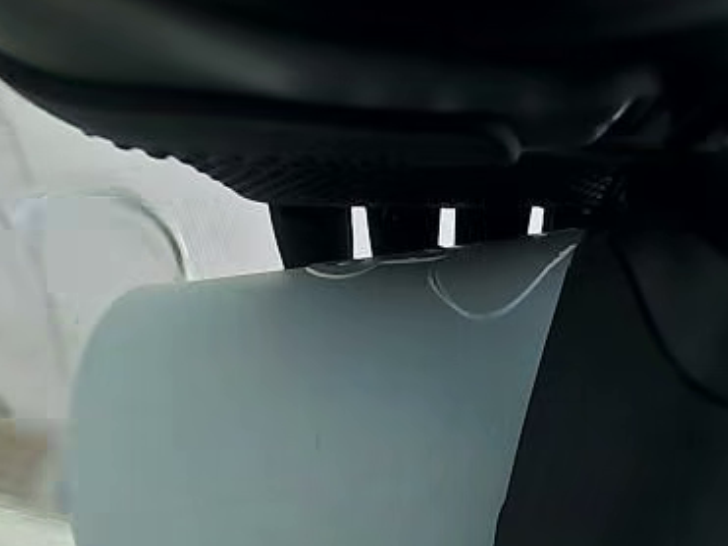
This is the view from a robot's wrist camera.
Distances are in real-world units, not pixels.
Can you estimate how far point (364, 456) is from point (34, 301)?
The real-world distance between point (34, 301) and point (364, 456) is approximately 88.5 cm.
How far does point (668, 484) lie from the point of view of this shot?
The distance from the camera to point (668, 484) is 5.5 cm.
Camera distance of point (34, 301)?
The range from the camera to point (34, 301) is 85.7 cm.
What distance is point (615, 132) from the camera at?
Point (615, 132) has a depth from the camera of 6.0 cm.
What is the Euclidean distance between point (668, 484) and point (615, 132)?
A straight line from point (668, 484) to point (615, 132) would be 3.7 cm long.
